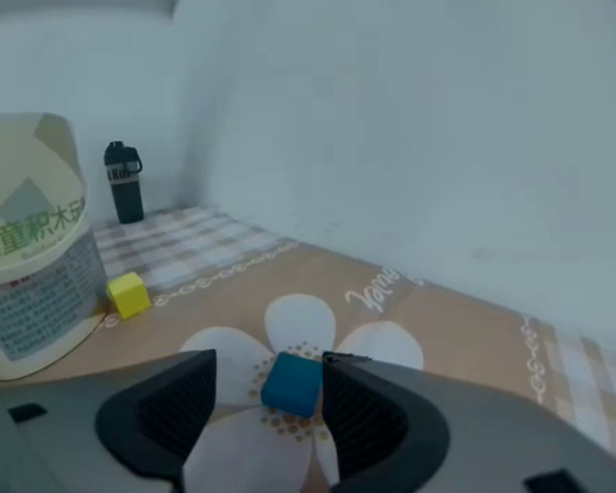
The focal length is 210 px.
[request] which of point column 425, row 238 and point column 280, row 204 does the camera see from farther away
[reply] point column 280, row 204
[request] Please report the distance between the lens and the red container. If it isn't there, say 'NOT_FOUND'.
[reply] NOT_FOUND
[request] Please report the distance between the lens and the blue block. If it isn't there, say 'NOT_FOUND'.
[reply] 10.6 cm
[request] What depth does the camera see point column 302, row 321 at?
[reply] 17.5 cm
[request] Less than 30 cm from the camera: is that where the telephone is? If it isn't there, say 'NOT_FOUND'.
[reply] NOT_FOUND
